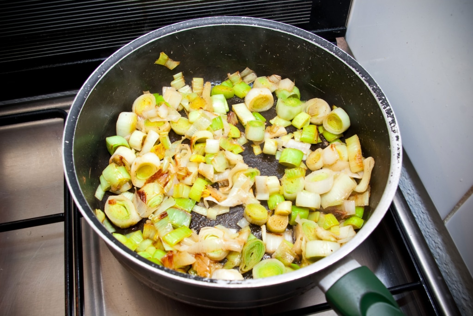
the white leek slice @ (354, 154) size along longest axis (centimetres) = 2.8
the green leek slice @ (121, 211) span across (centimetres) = 2.7
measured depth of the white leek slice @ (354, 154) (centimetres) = 36.4
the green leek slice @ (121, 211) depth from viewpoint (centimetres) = 33.6
